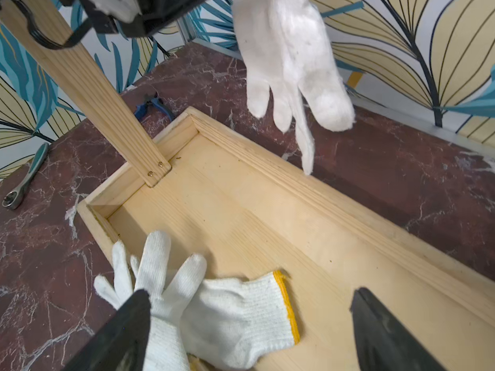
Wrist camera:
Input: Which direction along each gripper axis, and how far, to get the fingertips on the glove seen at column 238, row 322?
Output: 1.4 cm left, 19.9 cm down, 11.9 cm forward
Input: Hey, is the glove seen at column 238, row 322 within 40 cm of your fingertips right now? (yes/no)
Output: Yes
